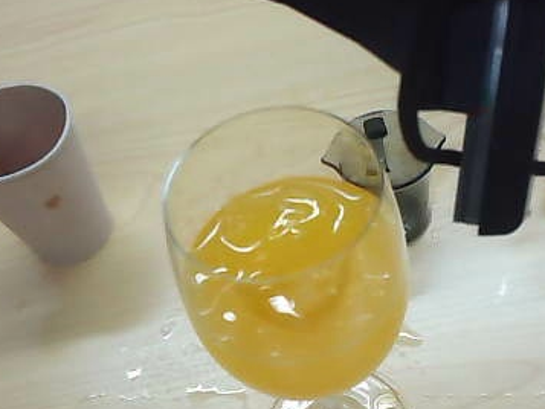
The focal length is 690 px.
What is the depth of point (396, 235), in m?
0.222
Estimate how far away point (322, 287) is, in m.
0.201
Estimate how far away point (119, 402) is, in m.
0.394
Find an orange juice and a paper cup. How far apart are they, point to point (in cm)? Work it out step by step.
Orange juice: at (292, 284), depth ~ 19.7 cm
Paper cup: at (38, 185), depth ~ 37.7 cm
Difference across the image ~ 15.3 cm
Depth difference = 37.7 - 19.7 = 18.0 cm
Total distance = sqrt(difference across the image**2 + depth difference**2) = sqrt(15.3**2 + 18.0**2) = 23.6 cm
